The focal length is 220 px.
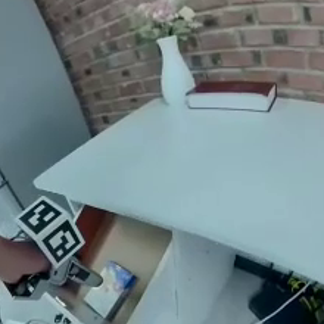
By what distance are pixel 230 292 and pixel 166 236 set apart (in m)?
0.650

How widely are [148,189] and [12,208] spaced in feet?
2.229

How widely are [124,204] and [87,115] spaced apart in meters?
0.930

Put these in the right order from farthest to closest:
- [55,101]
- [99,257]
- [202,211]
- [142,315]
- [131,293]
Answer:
[55,101] > [99,257] > [131,293] > [142,315] > [202,211]

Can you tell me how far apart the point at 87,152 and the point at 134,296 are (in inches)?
15.86

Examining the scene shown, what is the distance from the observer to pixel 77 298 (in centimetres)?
53.0

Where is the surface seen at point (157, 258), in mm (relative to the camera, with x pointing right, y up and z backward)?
(-1, -236, -547)

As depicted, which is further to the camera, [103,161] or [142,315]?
[103,161]

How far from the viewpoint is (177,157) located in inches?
19.65

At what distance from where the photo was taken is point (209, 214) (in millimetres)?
336

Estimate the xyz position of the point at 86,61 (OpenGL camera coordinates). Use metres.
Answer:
(-0.306, 0.480, -1.026)

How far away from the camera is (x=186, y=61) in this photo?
2.801 ft

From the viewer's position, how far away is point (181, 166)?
1.513ft

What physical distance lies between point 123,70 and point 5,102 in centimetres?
49.6

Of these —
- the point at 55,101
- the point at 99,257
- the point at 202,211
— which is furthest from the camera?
the point at 55,101

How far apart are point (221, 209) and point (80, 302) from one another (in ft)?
1.527

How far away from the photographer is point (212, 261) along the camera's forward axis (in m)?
0.687

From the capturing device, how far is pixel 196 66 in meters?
0.851

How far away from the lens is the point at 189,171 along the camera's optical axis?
1.456 ft

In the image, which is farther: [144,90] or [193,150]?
[144,90]

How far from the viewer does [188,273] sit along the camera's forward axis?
50.7cm

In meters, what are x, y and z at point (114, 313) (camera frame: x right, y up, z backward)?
(-0.091, -0.367, -0.467)

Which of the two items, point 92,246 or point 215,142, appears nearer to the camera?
point 215,142
